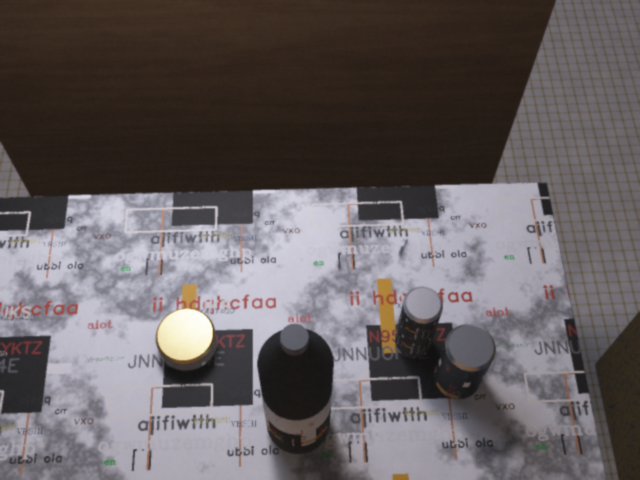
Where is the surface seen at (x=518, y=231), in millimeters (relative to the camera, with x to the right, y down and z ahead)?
(311, -13, 1313)

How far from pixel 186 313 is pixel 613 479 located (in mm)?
1301

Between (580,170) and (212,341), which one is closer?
(212,341)

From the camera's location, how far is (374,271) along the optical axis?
1.276 metres

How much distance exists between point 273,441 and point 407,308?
0.854 ft

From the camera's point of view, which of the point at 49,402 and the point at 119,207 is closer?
the point at 49,402

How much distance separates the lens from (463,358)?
1080mm

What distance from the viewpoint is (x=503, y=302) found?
1.253 metres

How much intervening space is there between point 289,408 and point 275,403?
0.68 inches

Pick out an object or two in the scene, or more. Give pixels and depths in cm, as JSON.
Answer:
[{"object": "can", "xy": [186, 339], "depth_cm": 118.2}]

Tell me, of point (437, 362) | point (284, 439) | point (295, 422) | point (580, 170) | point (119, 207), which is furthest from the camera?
point (580, 170)

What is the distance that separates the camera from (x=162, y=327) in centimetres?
119.1

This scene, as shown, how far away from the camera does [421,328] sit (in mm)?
1110

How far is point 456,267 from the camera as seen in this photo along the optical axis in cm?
128.1

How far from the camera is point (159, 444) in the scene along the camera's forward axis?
45.07 inches

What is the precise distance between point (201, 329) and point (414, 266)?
1.107ft

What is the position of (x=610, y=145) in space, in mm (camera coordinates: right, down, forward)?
(865, -281, 2492)

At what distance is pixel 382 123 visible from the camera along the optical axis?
62.20 inches
